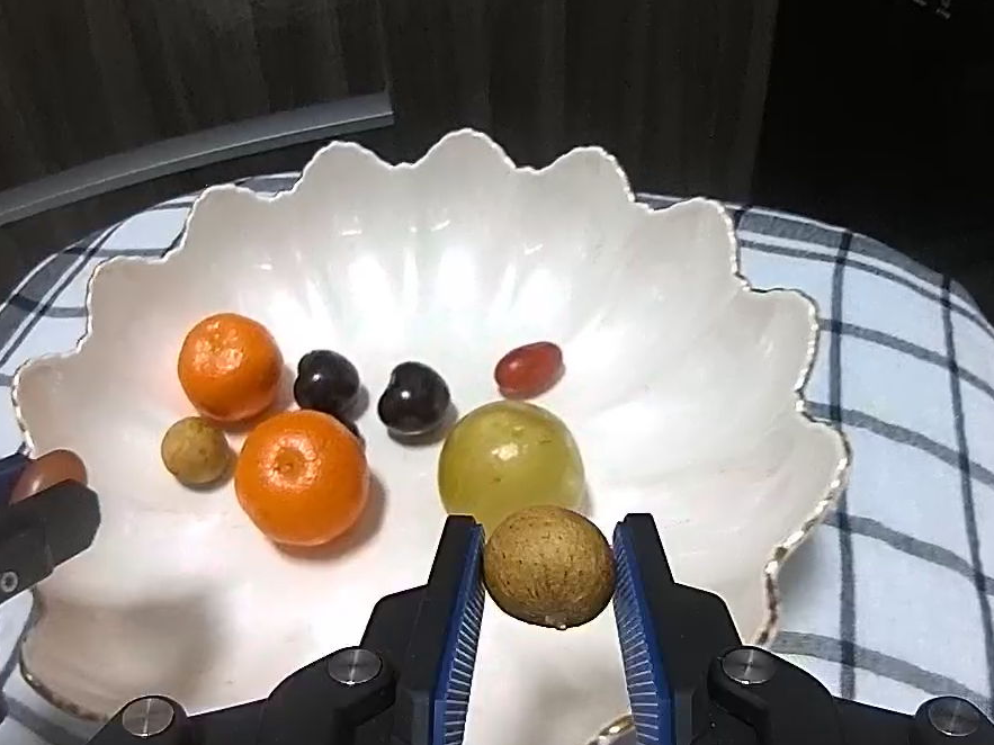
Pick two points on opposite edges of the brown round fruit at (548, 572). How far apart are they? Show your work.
Actual size ≈ 2.1 cm
Edges: (548, 505), (548, 628)
Size in the image = 628 − 505 = 123 px
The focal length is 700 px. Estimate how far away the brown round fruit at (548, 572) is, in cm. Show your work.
Depth = focal length × actual size ÷ size in the image = 700 × 2.1 ÷ 123 = 12.0 cm
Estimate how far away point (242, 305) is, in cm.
29.4
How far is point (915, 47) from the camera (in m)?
0.47
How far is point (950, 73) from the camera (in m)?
0.44
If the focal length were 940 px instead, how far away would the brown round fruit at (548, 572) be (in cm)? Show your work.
Depth = focal length × actual size ÷ size in the image = 940 × 2.1 ÷ 123 = 16.0 cm
